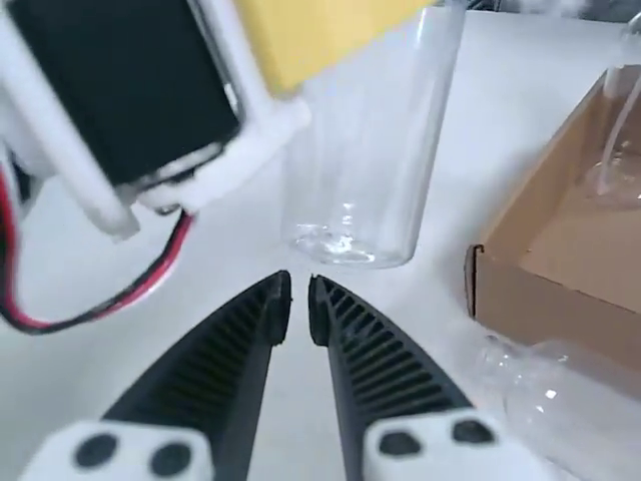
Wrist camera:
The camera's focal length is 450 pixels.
Q1. which one closer to camera, the spot at pixel (423, 385) or the spot at pixel (16, 99)?
A1. For the spot at pixel (423, 385) versus the spot at pixel (16, 99), closer to the camera is the spot at pixel (16, 99).

Q2. Estimate the camera's range to the spot at pixel (167, 437). Report lengths in centimeters. Round it.
A2. The spot at pixel (167, 437) has a depth from the camera of 7 cm.

Q3. the spot at pixel (189, 291) vs the spot at pixel (391, 379), which is further away
A3. Ranking the spot at pixel (189, 291) and the spot at pixel (391, 379) by depth, the farther comes out as the spot at pixel (189, 291).

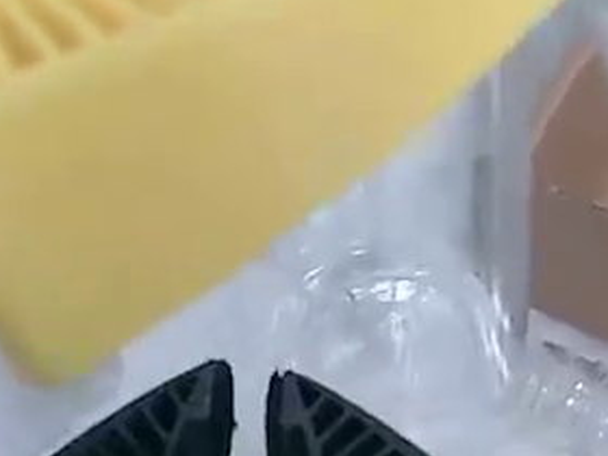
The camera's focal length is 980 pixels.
Q4. Estimate the camera's range to the spot at pixel (192, 194). Report lengths in centimeters. Round it.
A4. The spot at pixel (192, 194) has a depth from the camera of 7 cm.

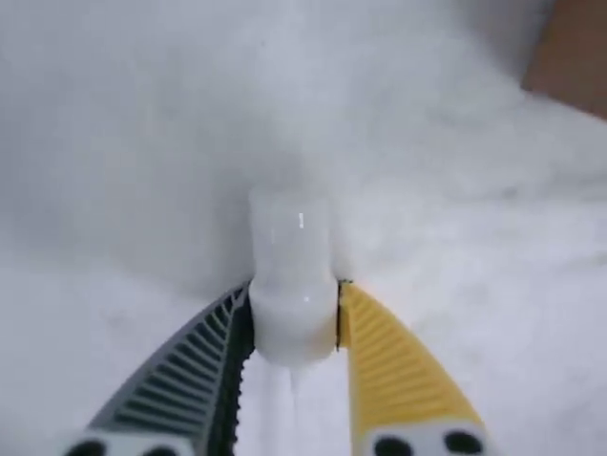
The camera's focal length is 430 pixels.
Q5. Estimate the camera's range to the spot at pixel (402, 390). Report lengths in centimeters. Round it.
A5. The spot at pixel (402, 390) has a depth from the camera of 9 cm.

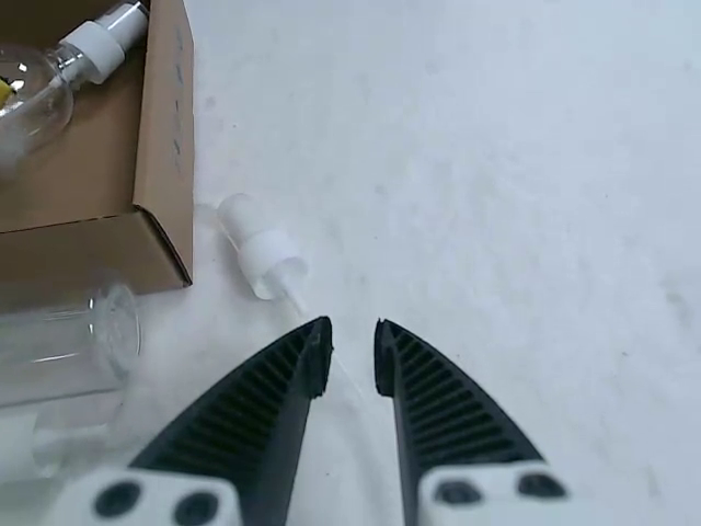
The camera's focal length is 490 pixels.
Q6. Estimate the camera's range to the spot at pixel (236, 339). Report lengths in centimeters. Round it.
A6. The spot at pixel (236, 339) has a depth from the camera of 19 cm.

